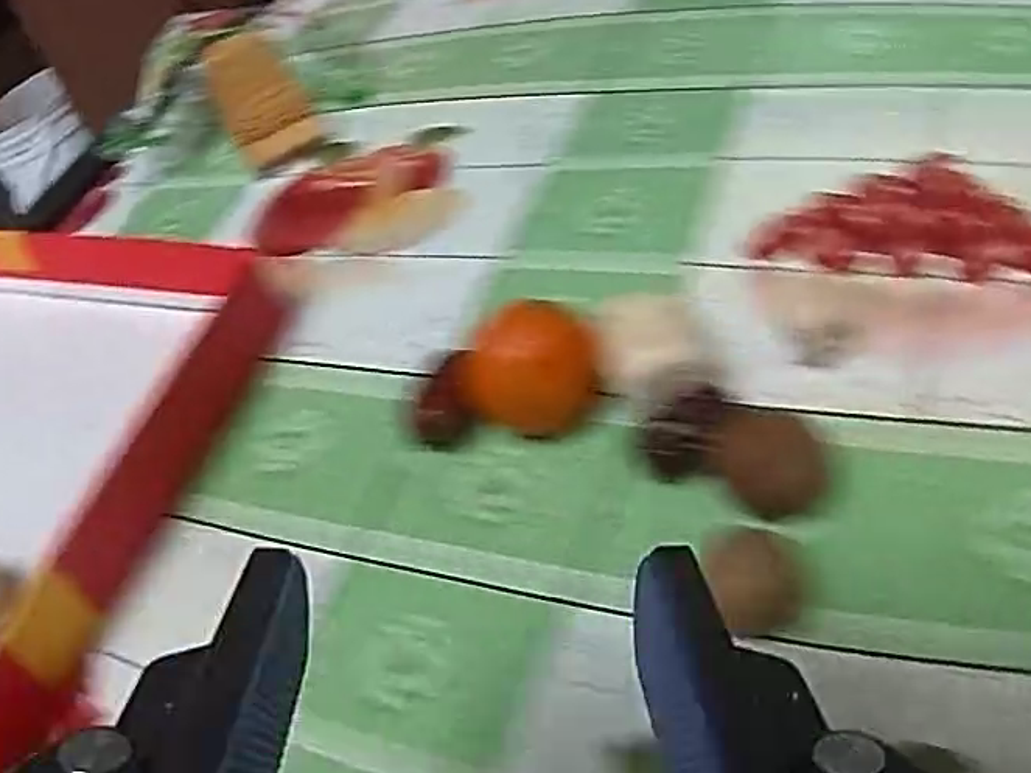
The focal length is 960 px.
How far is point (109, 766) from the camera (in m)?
0.076
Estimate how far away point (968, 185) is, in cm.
24.4
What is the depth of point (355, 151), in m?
0.369
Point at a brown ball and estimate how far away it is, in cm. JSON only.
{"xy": [773, 464], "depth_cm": 18.5}
